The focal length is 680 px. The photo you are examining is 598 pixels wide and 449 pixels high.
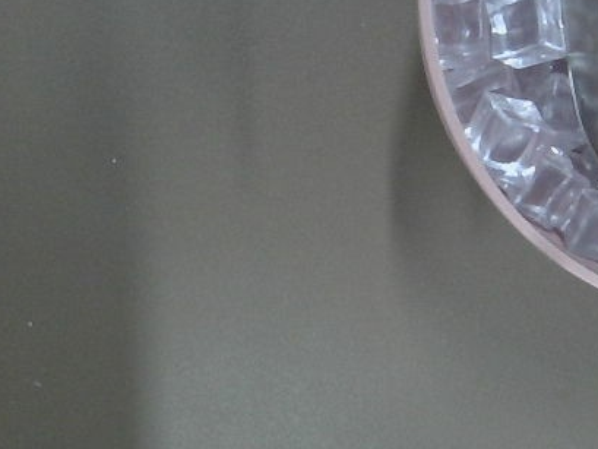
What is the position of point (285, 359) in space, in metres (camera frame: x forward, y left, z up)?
(0.294, 0.005, -0.058)

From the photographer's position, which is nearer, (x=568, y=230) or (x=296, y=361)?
(x=568, y=230)

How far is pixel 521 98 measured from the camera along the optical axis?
22.4 centimetres

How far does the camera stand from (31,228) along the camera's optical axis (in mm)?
287

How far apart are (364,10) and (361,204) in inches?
3.22

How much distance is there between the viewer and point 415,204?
0.29m

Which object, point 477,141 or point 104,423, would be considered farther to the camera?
point 104,423

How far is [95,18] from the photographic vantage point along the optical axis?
279 millimetres

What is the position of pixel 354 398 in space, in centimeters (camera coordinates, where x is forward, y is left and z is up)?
(29.7, -2.4, -7.6)

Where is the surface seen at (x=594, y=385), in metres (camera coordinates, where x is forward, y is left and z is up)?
(0.299, -0.134, -0.073)

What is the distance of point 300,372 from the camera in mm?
295

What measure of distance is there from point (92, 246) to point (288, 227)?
0.08 meters

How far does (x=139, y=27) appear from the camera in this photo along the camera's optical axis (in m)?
0.28

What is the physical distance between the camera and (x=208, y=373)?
29.4 cm

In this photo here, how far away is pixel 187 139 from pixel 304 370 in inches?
4.33

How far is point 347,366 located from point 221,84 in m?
0.13

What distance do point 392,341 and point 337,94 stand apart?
0.360 ft

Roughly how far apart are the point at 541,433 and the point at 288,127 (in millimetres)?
178

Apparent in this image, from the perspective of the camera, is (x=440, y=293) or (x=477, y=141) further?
(x=440, y=293)

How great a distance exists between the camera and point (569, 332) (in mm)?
297

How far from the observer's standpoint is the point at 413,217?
0.951ft
